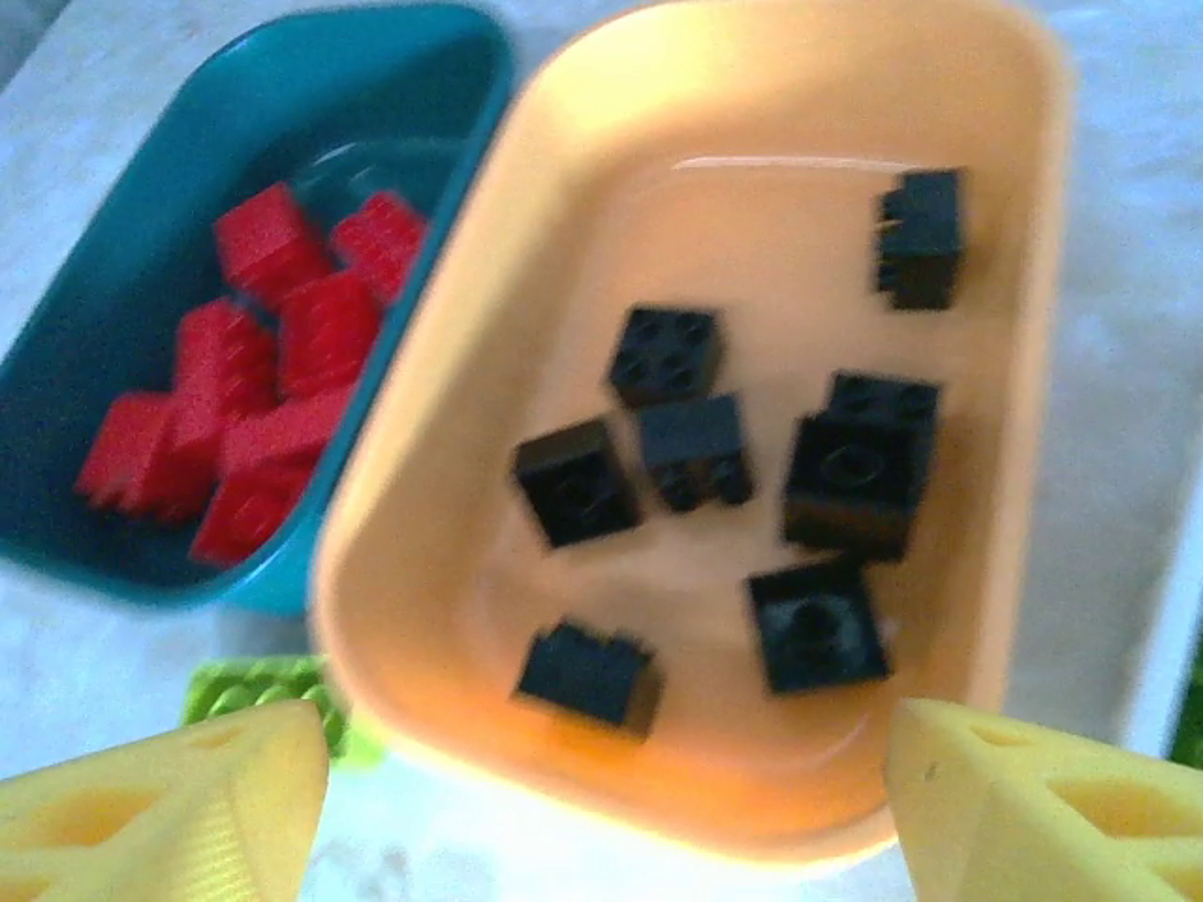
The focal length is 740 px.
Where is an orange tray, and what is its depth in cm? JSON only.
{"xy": [703, 155], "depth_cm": 28.3}
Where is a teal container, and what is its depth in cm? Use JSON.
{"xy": [344, 104], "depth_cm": 33.6}
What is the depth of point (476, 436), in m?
0.24
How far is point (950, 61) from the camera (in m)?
0.22
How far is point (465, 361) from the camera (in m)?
0.24
